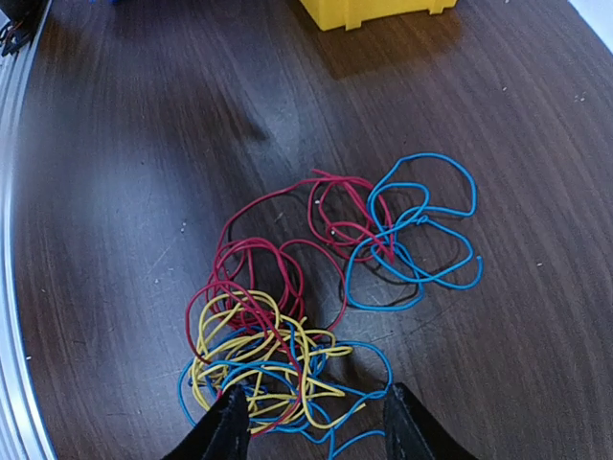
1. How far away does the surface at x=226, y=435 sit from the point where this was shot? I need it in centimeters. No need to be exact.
7 cm
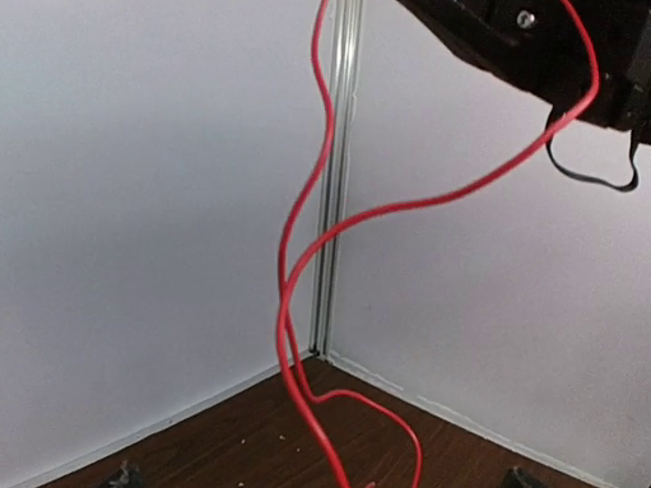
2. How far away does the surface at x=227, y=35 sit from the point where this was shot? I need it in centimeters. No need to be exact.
55 cm
